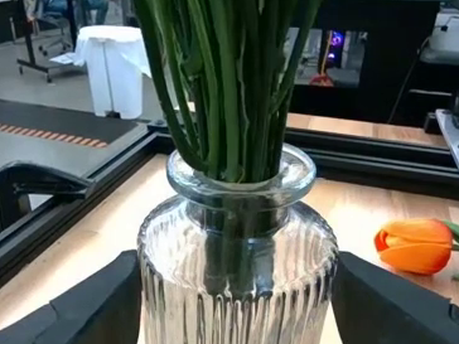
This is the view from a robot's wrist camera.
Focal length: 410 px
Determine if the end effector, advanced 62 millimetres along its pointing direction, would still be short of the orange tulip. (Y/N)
Y
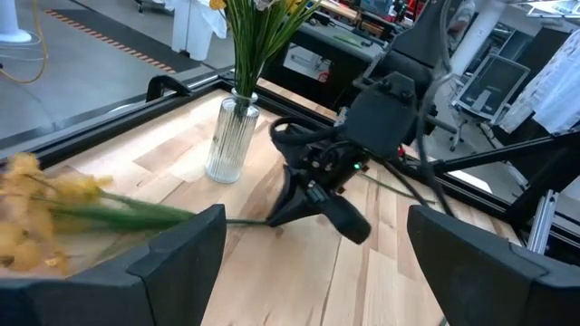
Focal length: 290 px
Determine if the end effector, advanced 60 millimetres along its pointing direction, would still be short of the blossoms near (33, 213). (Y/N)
Y
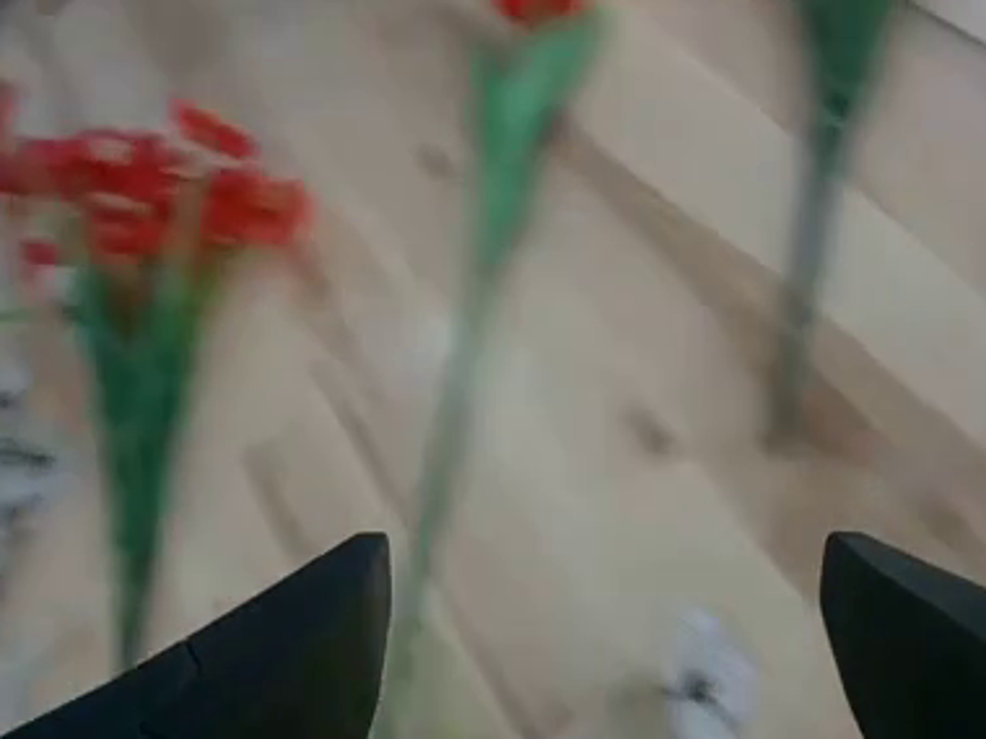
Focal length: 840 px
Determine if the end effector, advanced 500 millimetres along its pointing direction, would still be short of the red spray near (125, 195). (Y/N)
N
